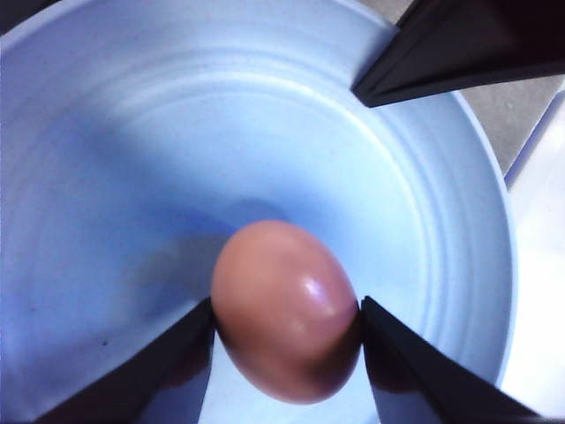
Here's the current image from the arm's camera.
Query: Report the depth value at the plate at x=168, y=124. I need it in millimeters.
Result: 139 mm
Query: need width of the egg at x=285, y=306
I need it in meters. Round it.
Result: 0.04 m
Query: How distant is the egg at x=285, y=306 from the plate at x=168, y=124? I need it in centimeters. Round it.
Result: 8 cm
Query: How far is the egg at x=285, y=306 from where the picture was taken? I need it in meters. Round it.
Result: 0.11 m
